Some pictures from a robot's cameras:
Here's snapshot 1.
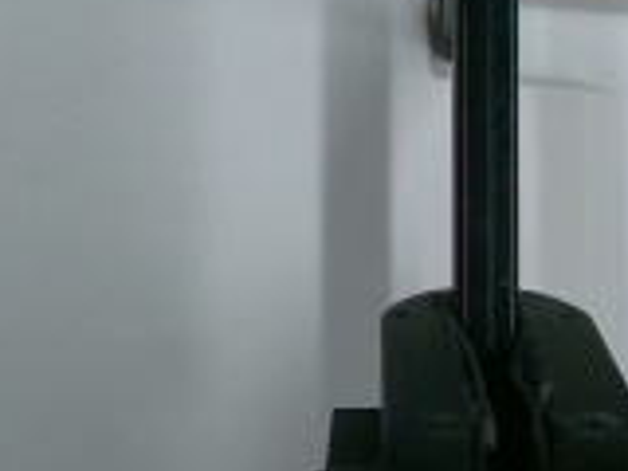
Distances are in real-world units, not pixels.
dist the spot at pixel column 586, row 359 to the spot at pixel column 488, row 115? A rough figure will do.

roughly 3 centimetres

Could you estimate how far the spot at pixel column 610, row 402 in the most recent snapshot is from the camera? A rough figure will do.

roughly 8 centimetres

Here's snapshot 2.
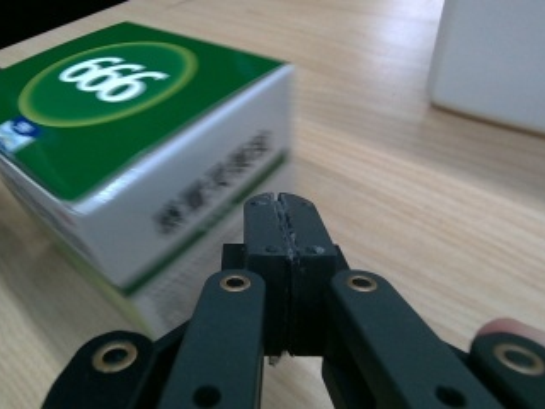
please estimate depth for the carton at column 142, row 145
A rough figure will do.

roughly 9 centimetres

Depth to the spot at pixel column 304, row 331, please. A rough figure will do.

roughly 8 centimetres

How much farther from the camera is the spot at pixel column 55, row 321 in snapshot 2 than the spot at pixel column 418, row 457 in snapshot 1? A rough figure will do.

6 centimetres

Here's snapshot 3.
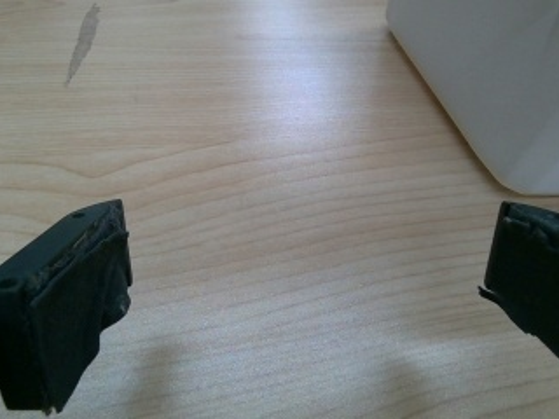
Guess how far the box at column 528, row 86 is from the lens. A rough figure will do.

roughly 14 centimetres

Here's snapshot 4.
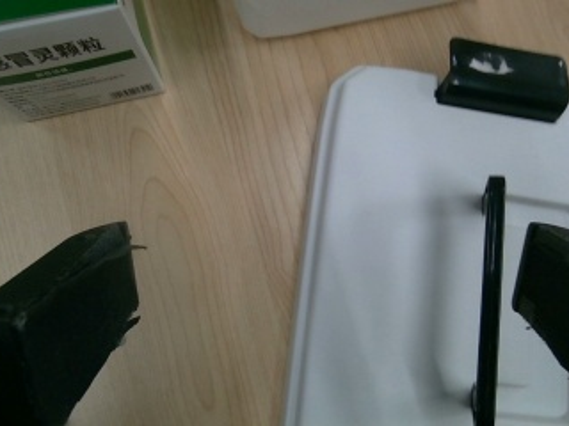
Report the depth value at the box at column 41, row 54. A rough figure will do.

roughly 16 centimetres

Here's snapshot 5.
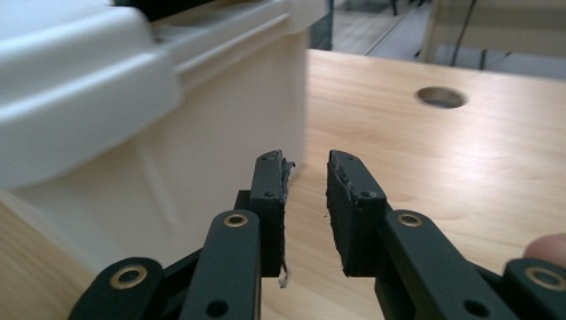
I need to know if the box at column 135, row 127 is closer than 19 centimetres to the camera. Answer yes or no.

yes

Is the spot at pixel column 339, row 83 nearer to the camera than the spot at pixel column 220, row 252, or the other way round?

the spot at pixel column 220, row 252

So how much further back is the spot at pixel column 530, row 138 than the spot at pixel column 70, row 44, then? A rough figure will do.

roughly 18 centimetres

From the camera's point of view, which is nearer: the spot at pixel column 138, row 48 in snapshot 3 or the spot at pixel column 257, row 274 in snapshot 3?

the spot at pixel column 257, row 274 in snapshot 3

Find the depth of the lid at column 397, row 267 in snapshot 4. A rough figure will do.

roughly 19 centimetres

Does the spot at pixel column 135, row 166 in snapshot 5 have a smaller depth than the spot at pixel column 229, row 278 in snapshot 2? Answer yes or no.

no

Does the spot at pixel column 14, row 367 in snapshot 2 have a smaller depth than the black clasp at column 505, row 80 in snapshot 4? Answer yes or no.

yes

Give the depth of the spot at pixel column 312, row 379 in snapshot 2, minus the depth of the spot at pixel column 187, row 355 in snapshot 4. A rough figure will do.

-8 centimetres

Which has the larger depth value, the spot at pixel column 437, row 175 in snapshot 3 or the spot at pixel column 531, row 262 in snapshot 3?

the spot at pixel column 437, row 175 in snapshot 3

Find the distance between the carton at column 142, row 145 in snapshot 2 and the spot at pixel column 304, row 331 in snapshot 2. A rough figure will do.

roughly 6 centimetres

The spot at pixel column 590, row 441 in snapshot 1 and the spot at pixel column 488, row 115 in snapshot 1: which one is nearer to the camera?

the spot at pixel column 590, row 441 in snapshot 1

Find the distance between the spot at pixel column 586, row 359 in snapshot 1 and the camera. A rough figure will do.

roughly 9 centimetres

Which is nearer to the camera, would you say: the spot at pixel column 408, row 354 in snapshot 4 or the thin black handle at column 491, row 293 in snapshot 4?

the thin black handle at column 491, row 293 in snapshot 4

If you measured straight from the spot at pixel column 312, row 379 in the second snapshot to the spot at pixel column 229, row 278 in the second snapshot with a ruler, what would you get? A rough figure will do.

roughly 7 centimetres

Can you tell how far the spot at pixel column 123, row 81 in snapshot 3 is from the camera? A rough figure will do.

roughly 19 centimetres

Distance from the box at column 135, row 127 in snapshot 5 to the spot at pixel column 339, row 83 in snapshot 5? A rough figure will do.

roughly 31 centimetres

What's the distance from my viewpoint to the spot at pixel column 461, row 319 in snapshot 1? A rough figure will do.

roughly 11 centimetres

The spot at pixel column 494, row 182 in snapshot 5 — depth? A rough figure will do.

roughly 21 centimetres

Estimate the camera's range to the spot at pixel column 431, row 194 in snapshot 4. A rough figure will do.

roughly 19 centimetres

